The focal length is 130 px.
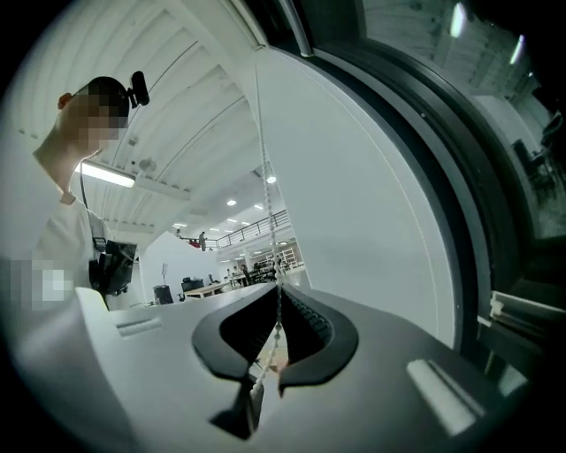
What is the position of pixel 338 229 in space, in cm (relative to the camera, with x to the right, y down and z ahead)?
(8.6, 1.3, 19.7)

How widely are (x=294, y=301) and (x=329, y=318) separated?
29 mm

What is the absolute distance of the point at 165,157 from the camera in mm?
1299

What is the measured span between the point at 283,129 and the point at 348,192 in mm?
200

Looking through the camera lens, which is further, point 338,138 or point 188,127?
point 188,127

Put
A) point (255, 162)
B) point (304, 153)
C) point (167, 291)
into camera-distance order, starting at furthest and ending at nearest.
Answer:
point (167, 291), point (255, 162), point (304, 153)

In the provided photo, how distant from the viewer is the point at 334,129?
0.694 feet

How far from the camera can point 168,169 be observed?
1482 millimetres

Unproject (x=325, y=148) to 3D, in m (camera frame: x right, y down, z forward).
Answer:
(0.076, -0.131, 0.217)

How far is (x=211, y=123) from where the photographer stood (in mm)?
1193

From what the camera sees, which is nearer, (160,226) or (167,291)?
(160,226)

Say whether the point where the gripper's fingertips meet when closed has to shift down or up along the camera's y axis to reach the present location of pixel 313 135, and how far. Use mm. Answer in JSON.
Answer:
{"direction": "up", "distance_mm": 218}

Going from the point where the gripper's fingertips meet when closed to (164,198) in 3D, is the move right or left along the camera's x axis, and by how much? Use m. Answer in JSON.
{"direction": "left", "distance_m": 1.994}

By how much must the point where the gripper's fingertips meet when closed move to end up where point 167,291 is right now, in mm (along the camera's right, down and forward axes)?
(-3497, 2095, 2932)

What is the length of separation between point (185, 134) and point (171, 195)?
1071mm

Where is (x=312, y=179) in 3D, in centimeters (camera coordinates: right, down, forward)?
(5.2, -7.3, 22.3)

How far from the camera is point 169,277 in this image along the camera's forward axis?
3327 mm

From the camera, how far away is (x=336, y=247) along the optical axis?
19.5 cm

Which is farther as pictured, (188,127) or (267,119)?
(188,127)

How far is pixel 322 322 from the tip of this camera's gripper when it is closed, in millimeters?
53

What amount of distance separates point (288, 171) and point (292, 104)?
186 millimetres

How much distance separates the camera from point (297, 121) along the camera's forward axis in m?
0.249

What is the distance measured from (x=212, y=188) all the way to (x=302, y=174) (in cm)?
213.2

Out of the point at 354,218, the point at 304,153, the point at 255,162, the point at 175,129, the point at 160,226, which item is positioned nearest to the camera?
the point at 354,218

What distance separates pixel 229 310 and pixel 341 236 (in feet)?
0.584

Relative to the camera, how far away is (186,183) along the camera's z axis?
6.208 feet

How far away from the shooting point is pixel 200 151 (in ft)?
4.863
